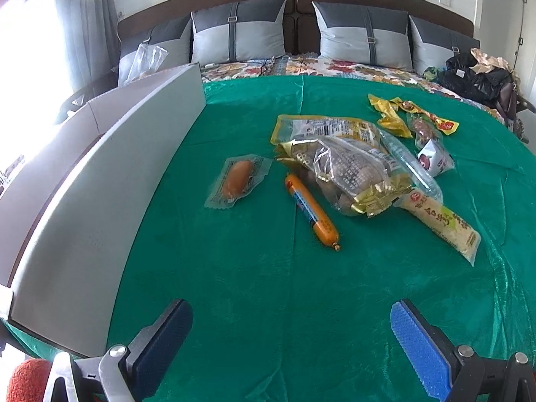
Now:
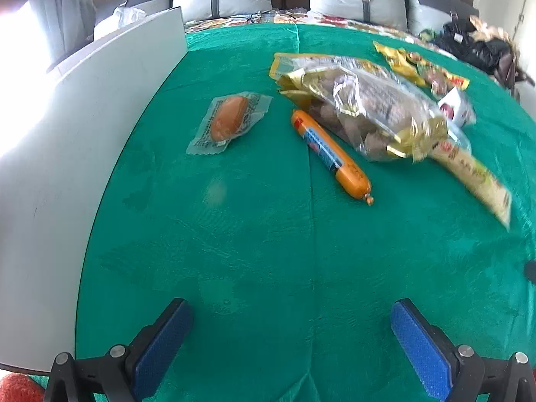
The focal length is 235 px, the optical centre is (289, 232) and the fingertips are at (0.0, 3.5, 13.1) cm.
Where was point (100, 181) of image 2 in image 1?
[136, 217]
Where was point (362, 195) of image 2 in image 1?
[331, 244]
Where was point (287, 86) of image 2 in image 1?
[282, 153]
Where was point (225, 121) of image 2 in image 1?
[234, 182]
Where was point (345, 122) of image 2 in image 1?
[323, 185]
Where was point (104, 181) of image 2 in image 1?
[139, 218]
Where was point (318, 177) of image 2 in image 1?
[300, 229]
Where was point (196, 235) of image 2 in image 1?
[209, 269]
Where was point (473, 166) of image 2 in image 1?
[439, 212]
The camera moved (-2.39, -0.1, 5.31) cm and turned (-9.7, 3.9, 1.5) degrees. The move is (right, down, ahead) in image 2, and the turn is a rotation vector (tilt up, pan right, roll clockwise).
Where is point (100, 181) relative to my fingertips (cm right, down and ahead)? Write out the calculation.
In image 1: (136, 217)
Lens distortion: too large to triangulate
Depth by eye ~ 14.1 cm
Right of the camera ~ -15.4 cm
Down from the camera ~ -4.1 cm
Offset = (right, down, depth) - fingertips = (-15.4, -4.1, 14.1) - (0.0, 3.5, 13.1) = (-15.4, -7.6, 1.0) cm
Is that point where the fingertips would close? no
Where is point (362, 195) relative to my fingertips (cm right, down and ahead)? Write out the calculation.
In image 1: (331, 244)
Lens distortion: small
Without the rotation = (331, 244) rotated by (9.7, -3.9, -1.5) degrees = (315, 203)
Shift in x = 315 - 362 = -47 px
Pixels from centre = 315 - 289 = 26 px
Depth = (focal length * move right - pixels from centre * move ahead) / shift = (235 * (-2.39) - 26 * 5.31) / (-47) = (-561.65 - 138.06) / (-47) = -699.71 / (-47) = 14.9 cm
Right of the camera ~ 4.8 cm
Down from the camera ~ -2.4 cm
Offset = (right, down, depth) - fingertips = (4.8, -2.4, 14.9) - (0.0, 3.5, 13.1) = (4.8, -5.9, 1.8) cm
Is that point where the fingertips would close? no
